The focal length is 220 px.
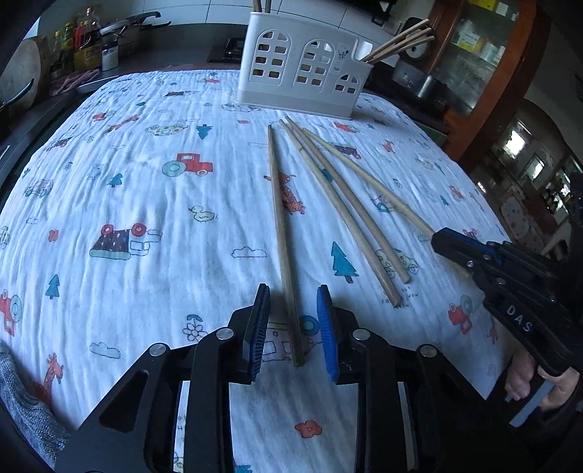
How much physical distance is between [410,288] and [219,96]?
35.2 centimetres

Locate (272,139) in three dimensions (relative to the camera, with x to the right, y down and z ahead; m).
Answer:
(-0.023, -0.101, 0.223)

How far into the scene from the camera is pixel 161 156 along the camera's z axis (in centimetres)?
17.5

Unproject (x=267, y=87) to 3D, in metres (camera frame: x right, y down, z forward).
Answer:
(-0.037, -0.209, 0.267)

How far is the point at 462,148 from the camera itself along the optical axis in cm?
83.8

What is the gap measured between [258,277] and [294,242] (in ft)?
0.12

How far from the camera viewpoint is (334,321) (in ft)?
0.29

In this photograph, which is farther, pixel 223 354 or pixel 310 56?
pixel 310 56

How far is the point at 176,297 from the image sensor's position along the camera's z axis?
0.11m

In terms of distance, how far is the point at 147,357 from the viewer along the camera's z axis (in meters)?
0.06

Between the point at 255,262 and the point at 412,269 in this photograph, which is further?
the point at 412,269

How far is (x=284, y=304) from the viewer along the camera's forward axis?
128 millimetres

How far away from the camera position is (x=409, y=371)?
6.1cm

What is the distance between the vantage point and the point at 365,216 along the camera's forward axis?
187 mm

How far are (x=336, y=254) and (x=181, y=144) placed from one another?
0.18 meters

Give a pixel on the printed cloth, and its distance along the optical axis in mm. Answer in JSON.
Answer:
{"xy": [146, 189], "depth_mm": 149}

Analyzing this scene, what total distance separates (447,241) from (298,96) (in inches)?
10.84

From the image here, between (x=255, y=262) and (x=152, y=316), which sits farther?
(x=255, y=262)
